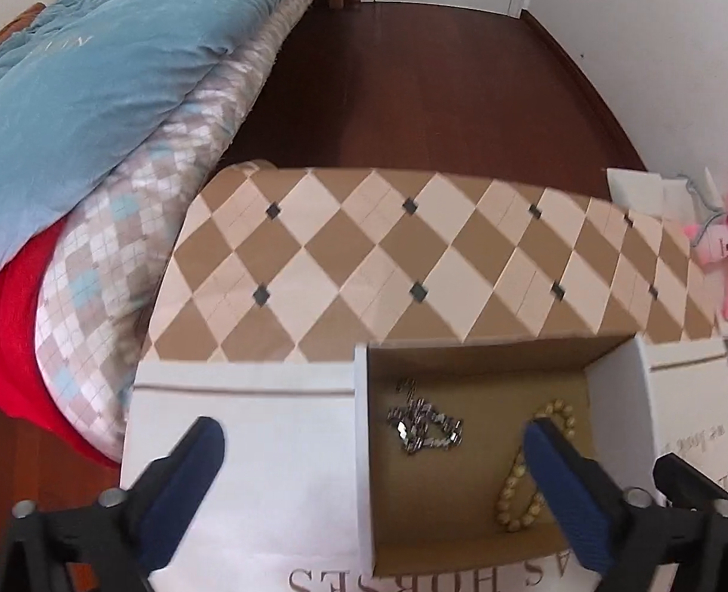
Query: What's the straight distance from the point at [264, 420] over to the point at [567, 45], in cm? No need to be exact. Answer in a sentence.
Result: A string stretched from the point at [264, 420] to the point at [567, 45] would measure 194 cm.
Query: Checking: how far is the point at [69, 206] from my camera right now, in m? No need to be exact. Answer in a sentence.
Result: Seen from the camera, the point at [69, 206] lies at a depth of 0.27 m.
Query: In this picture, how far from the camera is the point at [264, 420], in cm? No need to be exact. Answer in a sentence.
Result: From the lens, the point at [264, 420] is about 24 cm away.
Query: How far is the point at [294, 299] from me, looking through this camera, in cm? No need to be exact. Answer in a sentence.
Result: The distance between the lens and the point at [294, 299] is 28 cm.
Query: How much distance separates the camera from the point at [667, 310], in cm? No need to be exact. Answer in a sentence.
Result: The point at [667, 310] sits 27 cm from the camera.
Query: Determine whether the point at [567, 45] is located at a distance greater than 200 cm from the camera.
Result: nope
